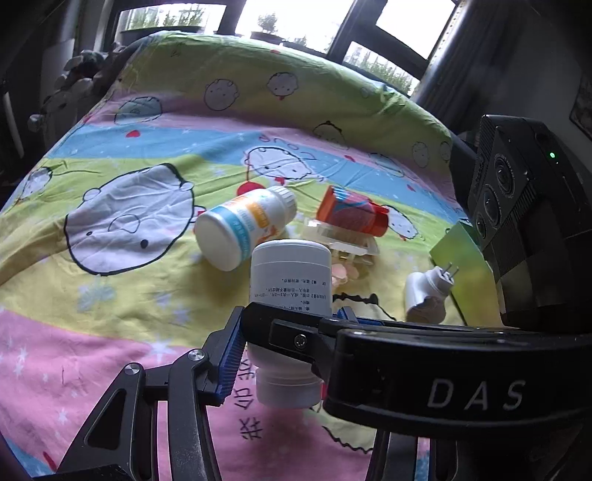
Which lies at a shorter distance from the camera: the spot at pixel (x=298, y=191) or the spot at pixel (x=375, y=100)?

spot at pixel (x=298, y=191)

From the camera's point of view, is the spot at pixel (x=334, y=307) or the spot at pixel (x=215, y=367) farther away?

spot at pixel (x=334, y=307)

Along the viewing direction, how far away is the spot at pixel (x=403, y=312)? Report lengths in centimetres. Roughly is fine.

22

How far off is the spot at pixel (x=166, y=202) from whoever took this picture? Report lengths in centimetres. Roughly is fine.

22

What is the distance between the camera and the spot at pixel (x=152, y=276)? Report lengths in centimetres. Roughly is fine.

16

